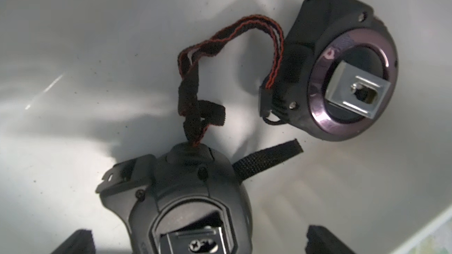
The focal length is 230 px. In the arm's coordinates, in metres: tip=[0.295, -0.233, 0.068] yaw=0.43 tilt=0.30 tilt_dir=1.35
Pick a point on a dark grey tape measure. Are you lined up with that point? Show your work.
Dark grey tape measure: at (190, 218)
Going straight down, the gripper lands at: (193, 209)
Gap right in the picture ≈ -0.002 m
Gap up in the picture ≈ -0.004 m
Picture right, in the arm's axes = (cos(yaw), sin(yaw)) = (cos(0.43), sin(0.43)) = (0.909, 0.417)
Picture up, in the arm's axes = (-sin(yaw), cos(yaw)) = (-0.417, 0.909)
Move = gap right · picture right + gap up · picture up = -0.002 · (0.909, 0.417) + (-0.004) · (-0.417, 0.909) = (0.000, -0.004) m
Target = tip + move = (0.295, -0.233) + (0.000, -0.004) = (0.295, -0.237) m
Length of the move = √(0.000² + (-0.004)²) = 0.004 m
Lined up (within 0.02 m)? 0.004 < 0.02, so yes
